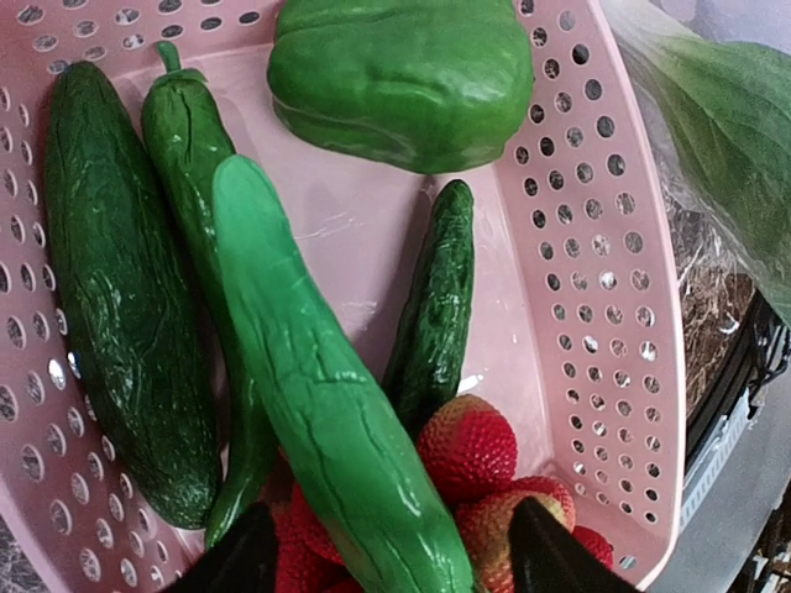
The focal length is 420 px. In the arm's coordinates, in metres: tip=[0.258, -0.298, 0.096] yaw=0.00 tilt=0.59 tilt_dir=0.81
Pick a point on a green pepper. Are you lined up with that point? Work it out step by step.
Green pepper: at (415, 85)
Where the gripper would land: (394, 522)
Offset right in the image ≈ 0.016 m
Offset up in the image ≈ 0.115 m
Image right, in the arm's axes = (cos(yaw), sin(yaw)) = (cos(0.00), sin(0.00)) = (1.000, 0.000)
Image up, in the arm's axes = (-sin(yaw), cos(yaw)) = (0.000, 1.000)
Move = offset right · image right + offset up · image up = 0.016 · (1.000, 0.000) + 0.115 · (0.000, 1.000) = (0.016, 0.115) m
New position = tip + move = (0.258, -0.298) + (0.016, 0.115) = (0.274, -0.183) m
Length of the move = √(0.016² + 0.115²) = 0.116 m
Lined up (within 0.02 m)? 0.116 ≥ 0.02, so no
